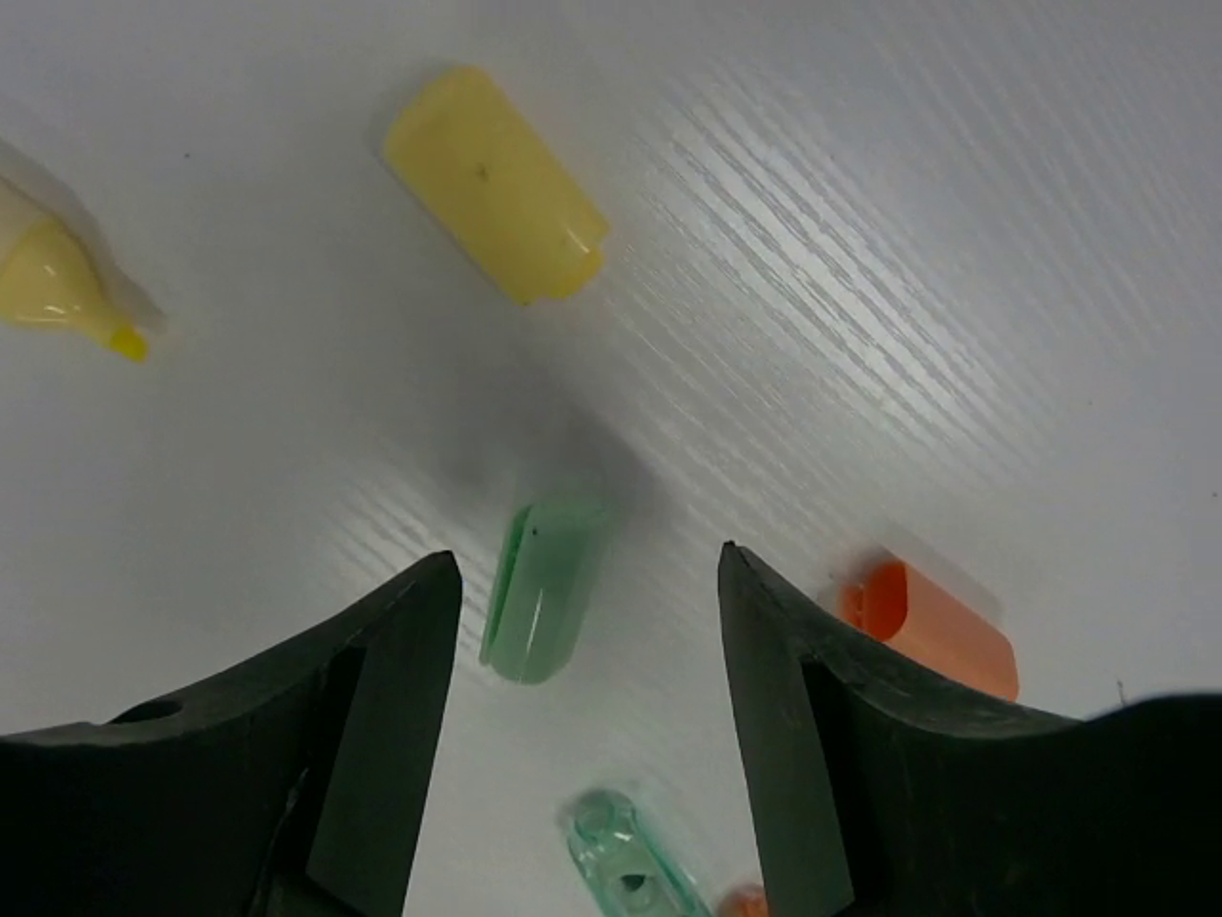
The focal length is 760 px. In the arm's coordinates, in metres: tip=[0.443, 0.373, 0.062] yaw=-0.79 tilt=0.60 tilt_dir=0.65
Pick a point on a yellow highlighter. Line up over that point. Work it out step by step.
Yellow highlighter: pixel (461, 144)
Where the gripper would land: (585, 538)
Gap right in the image ≈ -0.021 m
Gap up in the image ≈ 0.077 m
Image right, in the arm's axes = (cos(yaw), sin(yaw)) = (cos(-0.79), sin(-0.79)) = (0.704, -0.710)
Image up, in the arm's axes = (-sin(yaw), cos(yaw)) = (0.710, 0.704)
Move = gap right × image right + gap up × image up = -0.021 × (0.704, -0.710) + 0.077 × (0.710, 0.704) = (0.040, 0.069) m
Goal = tip + move = (0.443, 0.373) + (0.040, 0.069) = (0.483, 0.442) m
Distance to move = √(0.040² + 0.069²) = 0.080 m
Already lined up (within 0.02 m)? 0.080 ≥ 0.02, so no
